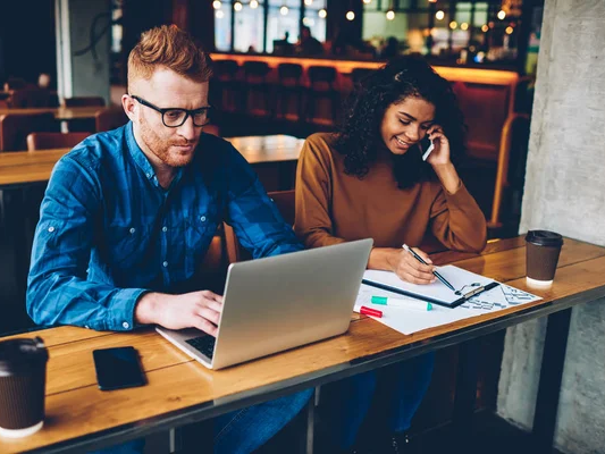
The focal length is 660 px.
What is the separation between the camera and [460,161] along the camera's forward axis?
2258 millimetres

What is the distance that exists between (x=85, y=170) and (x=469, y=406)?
56.6 inches

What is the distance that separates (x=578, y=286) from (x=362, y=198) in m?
0.73

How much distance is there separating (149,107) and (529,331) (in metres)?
1.69

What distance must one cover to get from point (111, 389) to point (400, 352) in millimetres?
572

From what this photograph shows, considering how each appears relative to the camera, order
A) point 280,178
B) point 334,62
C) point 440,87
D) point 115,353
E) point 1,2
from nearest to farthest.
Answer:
1. point 115,353
2. point 440,87
3. point 280,178
4. point 334,62
5. point 1,2

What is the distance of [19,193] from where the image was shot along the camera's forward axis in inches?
133

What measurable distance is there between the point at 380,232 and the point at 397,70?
1.76 ft

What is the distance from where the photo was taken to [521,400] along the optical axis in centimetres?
259

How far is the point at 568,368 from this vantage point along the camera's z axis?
2465 millimetres

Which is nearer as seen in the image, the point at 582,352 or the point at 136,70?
the point at 136,70

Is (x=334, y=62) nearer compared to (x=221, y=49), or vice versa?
(x=334, y=62)

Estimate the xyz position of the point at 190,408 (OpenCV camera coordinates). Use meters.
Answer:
(-0.19, 0.30, 1.10)

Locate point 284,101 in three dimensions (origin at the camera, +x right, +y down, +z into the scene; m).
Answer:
(-0.31, -2.14, 11.32)

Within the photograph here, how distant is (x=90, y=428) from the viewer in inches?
40.2

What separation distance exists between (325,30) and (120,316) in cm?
1439

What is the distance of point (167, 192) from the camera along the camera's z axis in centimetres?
169

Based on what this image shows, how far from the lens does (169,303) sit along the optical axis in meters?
1.38

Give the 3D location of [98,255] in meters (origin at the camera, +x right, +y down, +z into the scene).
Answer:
(-0.51, 0.07, 1.66)

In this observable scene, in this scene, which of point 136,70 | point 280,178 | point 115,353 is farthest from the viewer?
point 280,178

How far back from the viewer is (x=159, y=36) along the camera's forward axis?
1.57 meters

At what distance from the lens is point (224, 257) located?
2357 millimetres
